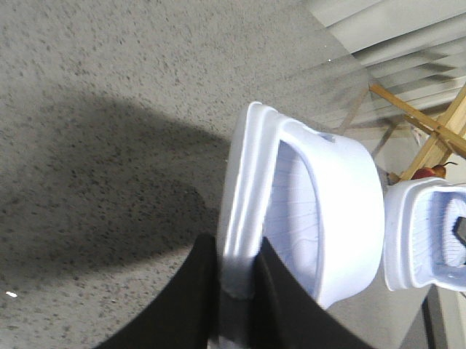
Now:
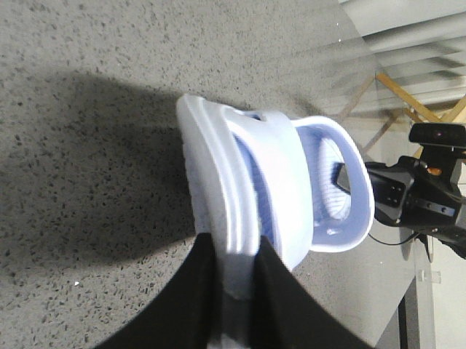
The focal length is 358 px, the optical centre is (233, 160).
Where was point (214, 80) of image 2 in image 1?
[219, 109]
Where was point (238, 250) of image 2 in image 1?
moved
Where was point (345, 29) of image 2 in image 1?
[333, 49]
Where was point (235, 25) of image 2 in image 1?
[232, 62]
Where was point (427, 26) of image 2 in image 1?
[412, 37]
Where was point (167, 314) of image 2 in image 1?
on the gripper
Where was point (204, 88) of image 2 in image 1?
[211, 118]
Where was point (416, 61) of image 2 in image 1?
[407, 69]
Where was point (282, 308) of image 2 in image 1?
on the gripper
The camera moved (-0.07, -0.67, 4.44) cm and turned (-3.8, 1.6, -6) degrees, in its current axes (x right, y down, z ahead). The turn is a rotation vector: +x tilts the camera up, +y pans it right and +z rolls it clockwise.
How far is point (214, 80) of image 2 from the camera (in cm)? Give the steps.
Match in image 1: (219, 109)
Lens distortion: small
Without the rotation = (219, 109) rotated by (3.8, -1.6, 6) degrees = (215, 83)
Shift in y = 83 - 80 = 3 px, too small to triangulate
Depth ≈ 29.2 cm
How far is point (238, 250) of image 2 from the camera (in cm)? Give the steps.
Match in image 1: it moved, so can't triangulate
Depth ≈ 9.6 cm
